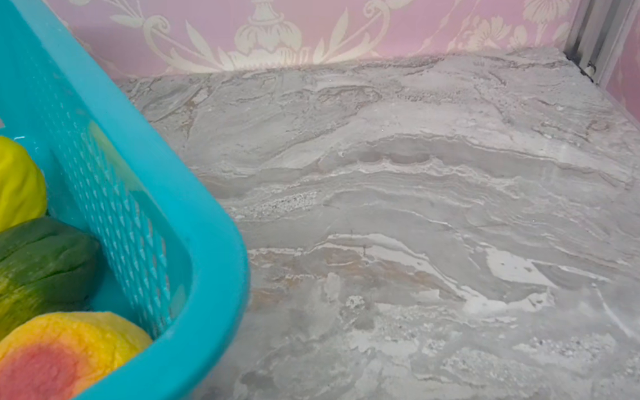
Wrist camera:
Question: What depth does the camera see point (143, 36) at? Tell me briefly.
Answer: From the lens, point (143, 36) is about 17.4 inches away.

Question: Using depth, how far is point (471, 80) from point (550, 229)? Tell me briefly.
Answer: The distance separating point (471, 80) and point (550, 229) is roughly 7.2 inches.

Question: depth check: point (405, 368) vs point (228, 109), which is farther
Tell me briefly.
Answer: Of the pair point (405, 368) and point (228, 109), the one farther out is point (228, 109).

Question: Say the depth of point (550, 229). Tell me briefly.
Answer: Point (550, 229) has a depth from the camera of 10.3 inches.

